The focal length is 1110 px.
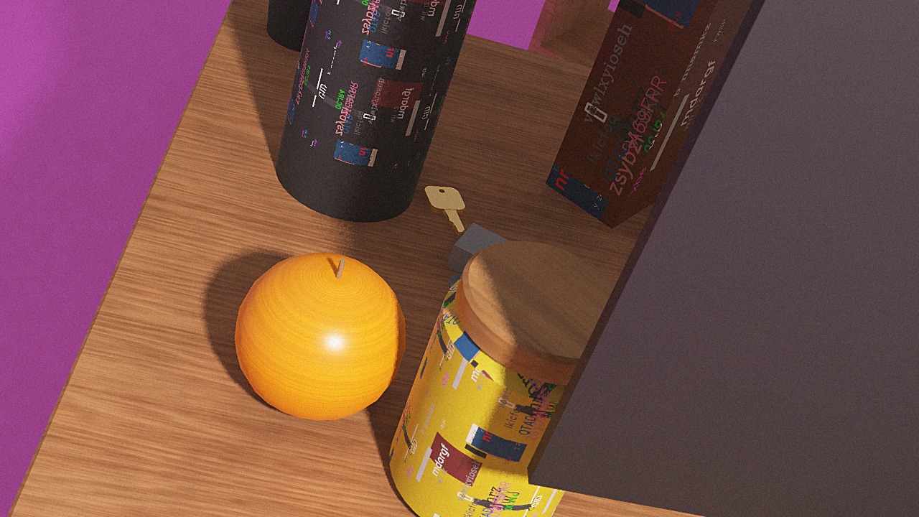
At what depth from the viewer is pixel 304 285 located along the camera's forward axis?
49.4 cm

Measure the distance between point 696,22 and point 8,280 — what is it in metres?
1.339

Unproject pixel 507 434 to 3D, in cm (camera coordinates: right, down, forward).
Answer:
(1.9, 7.1, 45.1)

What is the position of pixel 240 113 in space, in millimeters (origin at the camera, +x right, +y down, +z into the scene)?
(-141, -93, 719)

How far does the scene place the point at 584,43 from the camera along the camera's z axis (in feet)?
5.460

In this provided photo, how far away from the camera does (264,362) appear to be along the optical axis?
0.491 meters

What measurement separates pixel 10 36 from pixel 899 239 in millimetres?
2174

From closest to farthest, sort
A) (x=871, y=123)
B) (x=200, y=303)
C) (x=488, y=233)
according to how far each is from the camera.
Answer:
(x=871, y=123) < (x=200, y=303) < (x=488, y=233)

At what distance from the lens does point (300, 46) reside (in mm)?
800

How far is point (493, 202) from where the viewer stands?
2.369 ft

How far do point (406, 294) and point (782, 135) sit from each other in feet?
1.083

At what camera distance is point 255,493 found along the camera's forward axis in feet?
1.598

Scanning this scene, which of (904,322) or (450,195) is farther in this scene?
(450,195)

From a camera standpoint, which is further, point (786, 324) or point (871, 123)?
point (786, 324)

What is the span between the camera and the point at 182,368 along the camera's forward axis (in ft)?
1.746

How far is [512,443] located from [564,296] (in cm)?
6.4

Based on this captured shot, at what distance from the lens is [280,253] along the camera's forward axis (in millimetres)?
620
